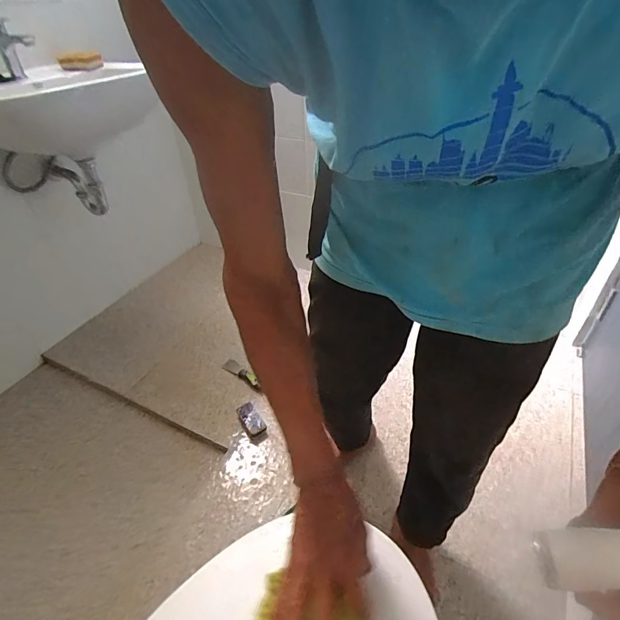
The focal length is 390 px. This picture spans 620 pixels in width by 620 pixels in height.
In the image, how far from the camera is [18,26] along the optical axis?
99.2 cm

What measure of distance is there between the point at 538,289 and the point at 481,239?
0.296 ft

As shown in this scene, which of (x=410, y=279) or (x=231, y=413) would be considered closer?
(x=410, y=279)

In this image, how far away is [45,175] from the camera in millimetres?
1278

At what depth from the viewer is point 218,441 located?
109.1 centimetres

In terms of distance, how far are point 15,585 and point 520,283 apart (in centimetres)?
116.0

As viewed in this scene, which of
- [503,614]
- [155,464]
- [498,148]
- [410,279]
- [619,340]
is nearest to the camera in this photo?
[498,148]

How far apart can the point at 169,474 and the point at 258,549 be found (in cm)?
66.8

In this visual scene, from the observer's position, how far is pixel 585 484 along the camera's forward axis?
0.955 metres

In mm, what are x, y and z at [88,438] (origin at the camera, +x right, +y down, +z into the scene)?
(-641, 371, 1135)

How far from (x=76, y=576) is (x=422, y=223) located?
40.53 inches

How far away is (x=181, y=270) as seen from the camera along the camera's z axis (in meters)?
1.793

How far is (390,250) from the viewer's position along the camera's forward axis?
0.453 m

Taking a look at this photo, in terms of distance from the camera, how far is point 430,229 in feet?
1.342

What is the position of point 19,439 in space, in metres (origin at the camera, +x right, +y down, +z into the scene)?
(-0.825, 0.368, 1.112)

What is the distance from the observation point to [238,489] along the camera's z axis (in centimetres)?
96.9

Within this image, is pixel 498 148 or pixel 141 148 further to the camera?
pixel 141 148

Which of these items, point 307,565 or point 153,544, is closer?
point 307,565

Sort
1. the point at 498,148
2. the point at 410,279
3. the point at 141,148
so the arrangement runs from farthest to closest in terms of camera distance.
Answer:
the point at 141,148, the point at 410,279, the point at 498,148

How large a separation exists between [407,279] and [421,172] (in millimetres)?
173

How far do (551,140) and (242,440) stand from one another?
1004mm

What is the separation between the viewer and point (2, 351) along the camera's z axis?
1187mm

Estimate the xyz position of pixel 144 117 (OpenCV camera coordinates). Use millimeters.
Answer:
(-613, -712, 1447)
